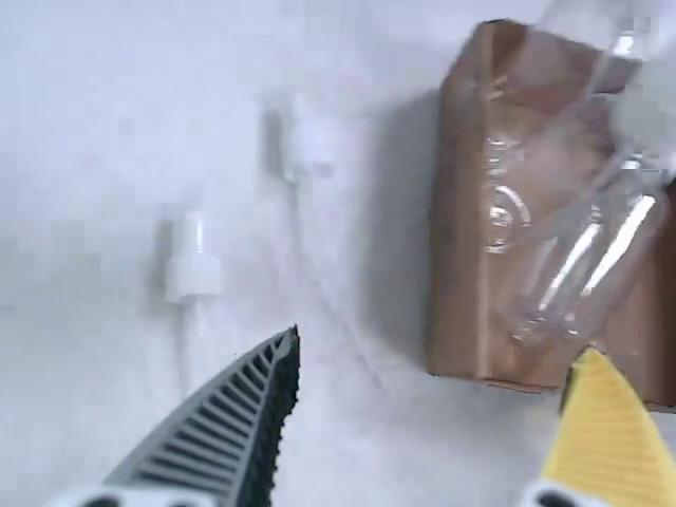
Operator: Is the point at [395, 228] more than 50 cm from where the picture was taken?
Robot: no
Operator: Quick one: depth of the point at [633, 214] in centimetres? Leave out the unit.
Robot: 25.7
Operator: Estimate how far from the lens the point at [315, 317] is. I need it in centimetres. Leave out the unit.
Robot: 21.4
